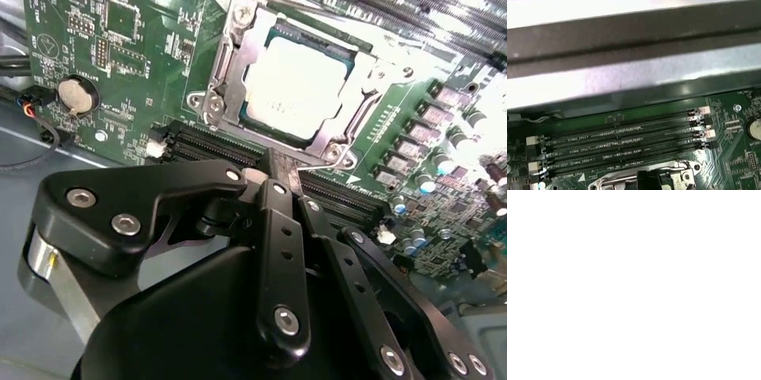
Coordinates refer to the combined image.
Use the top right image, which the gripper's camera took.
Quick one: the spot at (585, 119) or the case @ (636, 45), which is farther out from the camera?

That's the spot at (585, 119).

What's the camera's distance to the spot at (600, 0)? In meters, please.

About 0.236 m from the camera.

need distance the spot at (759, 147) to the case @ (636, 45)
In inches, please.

That's roughly 8.1 in.

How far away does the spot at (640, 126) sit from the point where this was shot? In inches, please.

7.7 in from the camera.

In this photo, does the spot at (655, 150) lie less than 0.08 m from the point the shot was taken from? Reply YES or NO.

NO

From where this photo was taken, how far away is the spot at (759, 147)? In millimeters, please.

It's about 204 mm away.

